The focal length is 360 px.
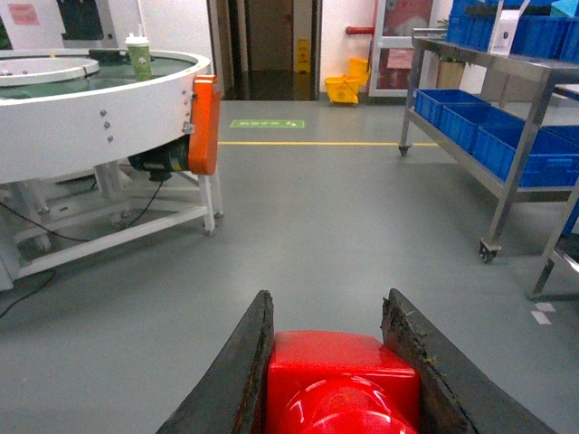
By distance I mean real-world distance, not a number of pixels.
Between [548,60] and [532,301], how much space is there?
3.637 feet

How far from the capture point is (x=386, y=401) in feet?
0.237

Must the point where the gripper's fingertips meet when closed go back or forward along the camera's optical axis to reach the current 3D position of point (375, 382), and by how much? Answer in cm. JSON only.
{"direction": "back", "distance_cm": 2.6}

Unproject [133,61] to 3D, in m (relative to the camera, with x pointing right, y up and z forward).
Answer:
(-0.648, 0.665, 1.463)

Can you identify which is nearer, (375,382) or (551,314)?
(375,382)

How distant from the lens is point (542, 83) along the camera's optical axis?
1.369m

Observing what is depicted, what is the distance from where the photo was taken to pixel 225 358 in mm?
69

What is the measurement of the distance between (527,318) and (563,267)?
0.835 ft

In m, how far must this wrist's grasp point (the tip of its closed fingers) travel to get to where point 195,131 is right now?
1.625

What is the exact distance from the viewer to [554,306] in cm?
155.3

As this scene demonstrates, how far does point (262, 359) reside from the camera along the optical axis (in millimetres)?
73

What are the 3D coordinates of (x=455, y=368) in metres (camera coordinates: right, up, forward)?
(0.030, -0.027, 0.068)

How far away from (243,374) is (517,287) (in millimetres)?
1905

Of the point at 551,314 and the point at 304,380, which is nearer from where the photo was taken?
the point at 304,380

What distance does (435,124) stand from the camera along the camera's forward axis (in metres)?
2.435

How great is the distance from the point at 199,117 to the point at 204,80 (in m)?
0.161

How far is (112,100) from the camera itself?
4.084 feet

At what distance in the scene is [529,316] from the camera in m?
1.499

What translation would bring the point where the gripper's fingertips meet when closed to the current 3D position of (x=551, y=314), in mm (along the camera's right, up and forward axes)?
(1065, -346, 1409)

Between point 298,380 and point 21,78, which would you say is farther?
point 21,78

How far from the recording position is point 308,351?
8.3cm

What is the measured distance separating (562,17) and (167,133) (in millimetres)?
1820

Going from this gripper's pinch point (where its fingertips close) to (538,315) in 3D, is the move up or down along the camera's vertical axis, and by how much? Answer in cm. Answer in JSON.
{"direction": "down", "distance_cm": 34.8}

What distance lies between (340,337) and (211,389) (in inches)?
1.72

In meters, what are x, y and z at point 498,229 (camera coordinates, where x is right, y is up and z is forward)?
(0.968, -0.015, 1.712)
